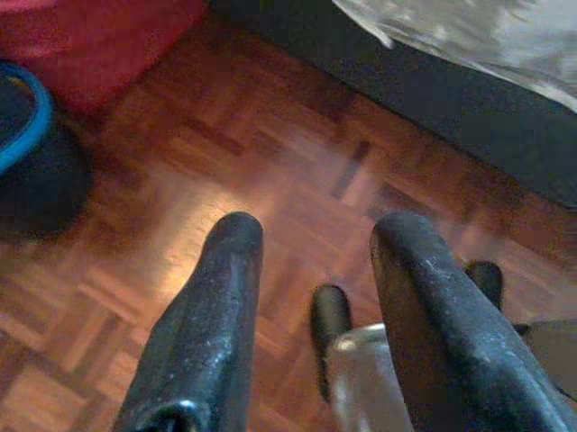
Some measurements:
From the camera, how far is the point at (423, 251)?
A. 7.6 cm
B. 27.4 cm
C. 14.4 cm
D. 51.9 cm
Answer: A
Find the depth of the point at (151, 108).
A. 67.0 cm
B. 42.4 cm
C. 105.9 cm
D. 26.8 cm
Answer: A
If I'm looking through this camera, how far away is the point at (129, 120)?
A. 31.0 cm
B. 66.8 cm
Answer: B
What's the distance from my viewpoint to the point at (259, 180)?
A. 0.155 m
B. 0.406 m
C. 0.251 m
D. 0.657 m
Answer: D
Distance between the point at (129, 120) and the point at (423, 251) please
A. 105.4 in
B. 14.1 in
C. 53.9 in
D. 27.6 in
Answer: D
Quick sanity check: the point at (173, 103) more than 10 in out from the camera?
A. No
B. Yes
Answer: B
